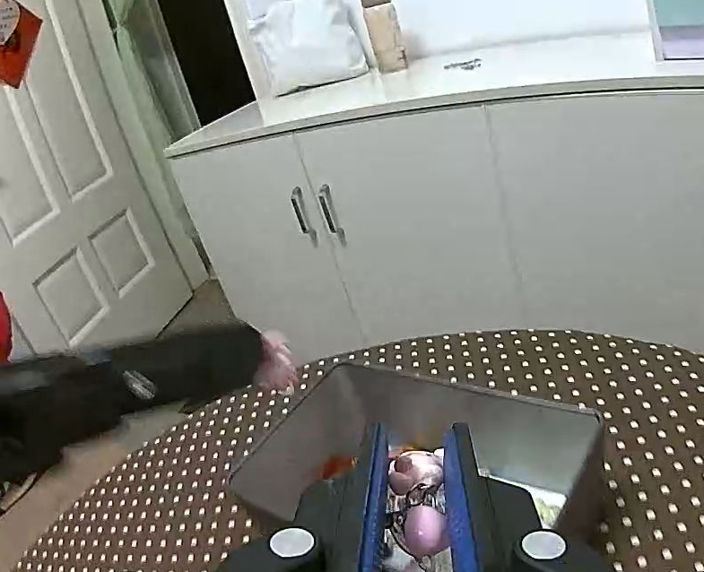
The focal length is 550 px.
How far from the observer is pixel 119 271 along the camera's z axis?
1985 millimetres

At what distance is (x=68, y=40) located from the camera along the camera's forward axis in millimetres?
1744

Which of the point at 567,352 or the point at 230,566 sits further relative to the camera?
the point at 567,352

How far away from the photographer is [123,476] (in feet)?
1.17

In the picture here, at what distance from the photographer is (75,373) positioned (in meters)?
0.10

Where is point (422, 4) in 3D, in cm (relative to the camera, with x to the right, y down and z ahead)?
(14.8, -64.9, 115.8)

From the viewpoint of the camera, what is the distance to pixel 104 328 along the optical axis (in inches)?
74.87

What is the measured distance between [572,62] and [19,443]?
3.005ft

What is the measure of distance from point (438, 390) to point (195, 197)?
3.514 ft

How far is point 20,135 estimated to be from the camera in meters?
1.58

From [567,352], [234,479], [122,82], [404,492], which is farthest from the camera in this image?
[122,82]

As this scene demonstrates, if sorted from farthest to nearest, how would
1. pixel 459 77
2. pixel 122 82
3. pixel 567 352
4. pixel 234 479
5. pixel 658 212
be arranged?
1. pixel 122 82
2. pixel 459 77
3. pixel 658 212
4. pixel 567 352
5. pixel 234 479

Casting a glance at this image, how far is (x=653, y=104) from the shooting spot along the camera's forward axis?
635 millimetres

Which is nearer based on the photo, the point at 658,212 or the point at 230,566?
the point at 230,566

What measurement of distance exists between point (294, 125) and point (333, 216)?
0.18 meters

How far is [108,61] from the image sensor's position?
1937mm

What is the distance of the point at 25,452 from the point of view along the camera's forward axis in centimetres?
8.4

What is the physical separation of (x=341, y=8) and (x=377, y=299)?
706mm

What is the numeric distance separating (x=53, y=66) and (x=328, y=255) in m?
1.41

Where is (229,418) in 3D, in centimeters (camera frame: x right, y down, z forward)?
(-8.7, 9.2, 37.8)

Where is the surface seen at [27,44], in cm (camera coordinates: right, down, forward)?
(-115.4, -83.9, 157.5)

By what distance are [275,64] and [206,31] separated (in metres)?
0.97
